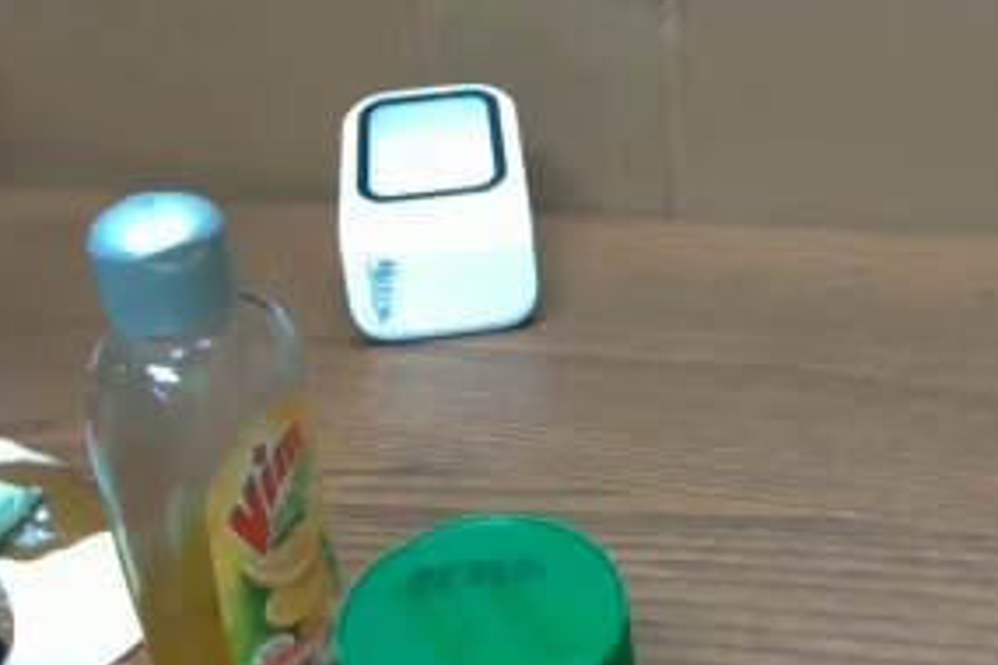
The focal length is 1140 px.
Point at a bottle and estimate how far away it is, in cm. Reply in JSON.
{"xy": [201, 435], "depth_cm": 27.2}
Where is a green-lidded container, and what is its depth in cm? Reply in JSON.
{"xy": [488, 614], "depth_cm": 25.2}
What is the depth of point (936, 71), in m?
0.58
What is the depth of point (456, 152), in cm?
56.0
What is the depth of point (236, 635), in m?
0.29
